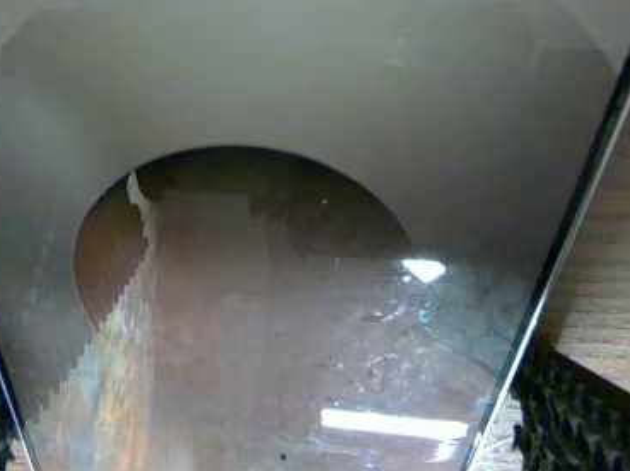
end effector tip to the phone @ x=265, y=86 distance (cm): 6
